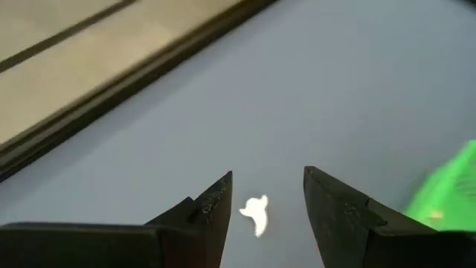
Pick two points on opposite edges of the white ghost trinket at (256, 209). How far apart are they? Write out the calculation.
Real span ≈ 2.8 cm
Endpoints: (249, 198), (266, 224)
Span in the image = √((266 − 249)² + (224 − 198)²) = 31 px
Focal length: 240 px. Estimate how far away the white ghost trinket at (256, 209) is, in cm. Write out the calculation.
Distance from the camera = focal length × real span / span in the image = 240 × 2.8 / 31 = 21.7 cm
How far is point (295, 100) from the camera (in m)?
0.29
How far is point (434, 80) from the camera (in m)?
0.31
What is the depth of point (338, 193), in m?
0.08
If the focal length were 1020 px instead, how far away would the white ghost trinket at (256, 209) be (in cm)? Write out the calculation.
Distance from the camera = focal length × real span / span in the image = 1020 × 2.8 / 31 = 92.1 cm
